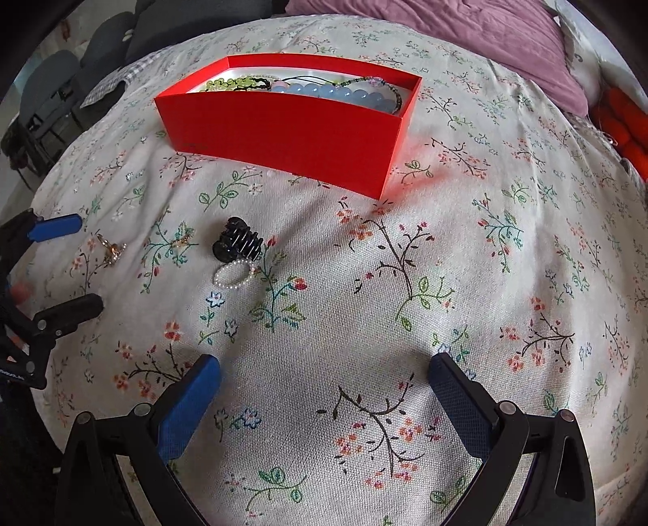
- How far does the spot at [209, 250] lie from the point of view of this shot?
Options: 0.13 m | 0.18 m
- 0.13 m
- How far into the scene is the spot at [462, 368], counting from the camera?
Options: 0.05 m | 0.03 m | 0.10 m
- 0.10 m
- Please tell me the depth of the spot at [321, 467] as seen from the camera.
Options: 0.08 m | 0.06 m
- 0.08 m
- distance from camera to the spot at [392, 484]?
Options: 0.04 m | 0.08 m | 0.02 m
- 0.08 m
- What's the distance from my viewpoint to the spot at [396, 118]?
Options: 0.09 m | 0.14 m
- 0.09 m
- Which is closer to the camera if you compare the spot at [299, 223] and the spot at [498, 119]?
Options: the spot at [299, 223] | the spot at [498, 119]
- the spot at [299, 223]
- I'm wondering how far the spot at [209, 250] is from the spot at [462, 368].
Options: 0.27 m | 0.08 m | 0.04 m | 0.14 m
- 0.14 m
